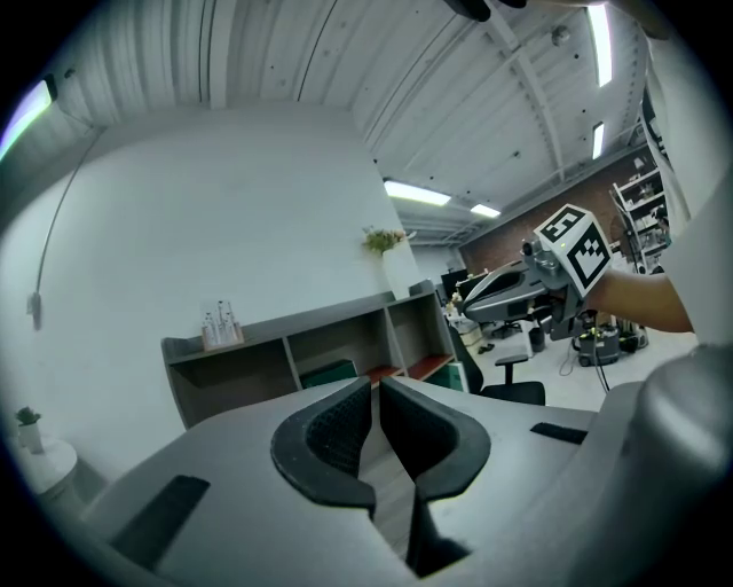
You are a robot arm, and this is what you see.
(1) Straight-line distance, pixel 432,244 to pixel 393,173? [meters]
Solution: I get 2.899 m.
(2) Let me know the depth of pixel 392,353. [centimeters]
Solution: Around 56.6 cm.
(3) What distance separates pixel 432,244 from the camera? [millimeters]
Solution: 4527 mm from the camera.
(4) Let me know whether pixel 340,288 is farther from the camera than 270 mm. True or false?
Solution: true
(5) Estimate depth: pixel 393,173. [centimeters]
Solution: Roughly 201.1 cm.
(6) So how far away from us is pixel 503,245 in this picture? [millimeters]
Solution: 4115 mm from the camera.
